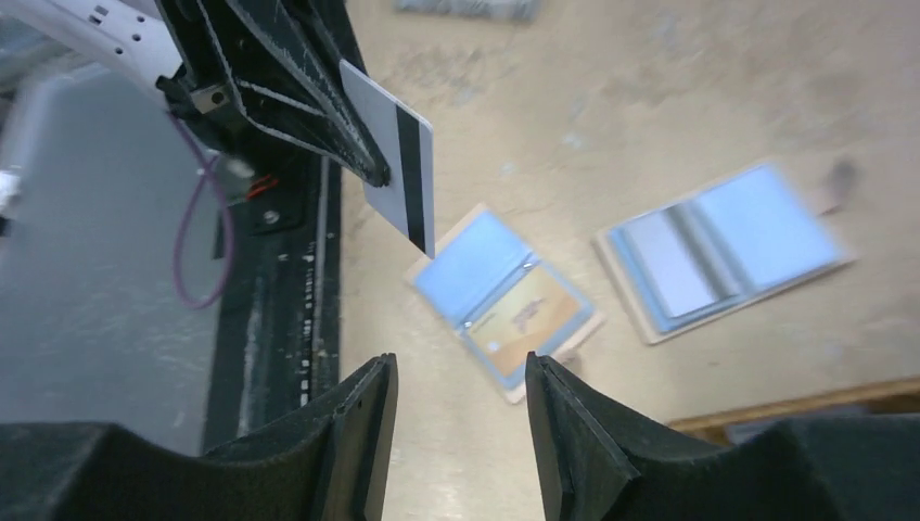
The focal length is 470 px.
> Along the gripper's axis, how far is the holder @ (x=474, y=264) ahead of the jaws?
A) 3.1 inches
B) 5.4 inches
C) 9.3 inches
C) 9.3 inches
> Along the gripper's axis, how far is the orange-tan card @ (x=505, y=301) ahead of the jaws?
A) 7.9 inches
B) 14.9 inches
A) 7.9 inches
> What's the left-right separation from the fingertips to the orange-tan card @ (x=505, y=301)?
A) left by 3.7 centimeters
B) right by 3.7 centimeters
B) right by 3.7 centimeters
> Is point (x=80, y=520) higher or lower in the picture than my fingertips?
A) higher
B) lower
B) lower
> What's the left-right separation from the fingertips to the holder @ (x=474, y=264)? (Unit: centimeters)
right by 1.1 centimeters
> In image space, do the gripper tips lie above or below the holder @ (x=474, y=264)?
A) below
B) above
A) below
